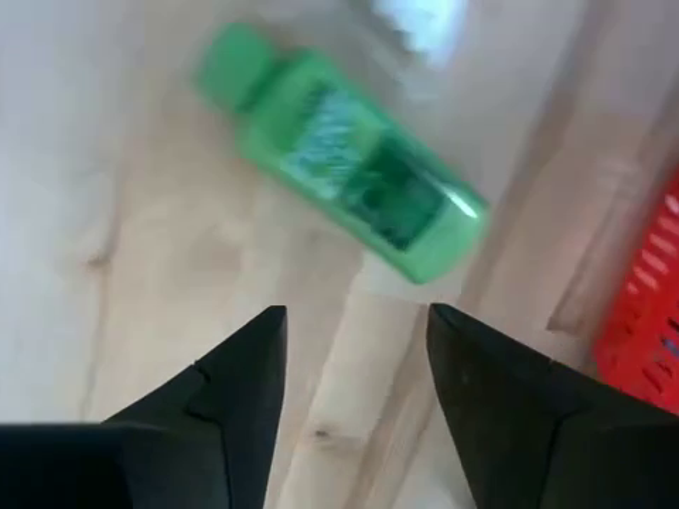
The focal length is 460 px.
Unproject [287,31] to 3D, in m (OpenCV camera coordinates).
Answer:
(-0.016, -0.068, 0.139)

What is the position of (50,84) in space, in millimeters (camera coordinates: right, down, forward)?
(-88, -52, 137)

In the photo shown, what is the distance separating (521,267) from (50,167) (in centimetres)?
17.4

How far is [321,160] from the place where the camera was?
5.18 inches

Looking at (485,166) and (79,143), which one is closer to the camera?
(79,143)

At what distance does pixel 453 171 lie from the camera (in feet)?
0.543

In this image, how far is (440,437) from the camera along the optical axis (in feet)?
0.712

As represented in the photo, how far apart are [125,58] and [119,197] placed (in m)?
0.044

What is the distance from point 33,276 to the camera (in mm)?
160

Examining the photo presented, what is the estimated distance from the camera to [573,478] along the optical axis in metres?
0.057

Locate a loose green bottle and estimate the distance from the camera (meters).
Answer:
(344, 178), 0.134 meters

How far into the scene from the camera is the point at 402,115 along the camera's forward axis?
155 millimetres

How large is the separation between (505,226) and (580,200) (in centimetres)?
3.0

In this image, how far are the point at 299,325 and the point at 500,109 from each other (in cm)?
10.8

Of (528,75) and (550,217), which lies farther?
(550,217)

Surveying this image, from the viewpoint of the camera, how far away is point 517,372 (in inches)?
2.83

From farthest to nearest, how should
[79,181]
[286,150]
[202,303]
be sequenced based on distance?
[202,303] > [79,181] > [286,150]

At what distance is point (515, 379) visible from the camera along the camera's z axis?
0.230 ft
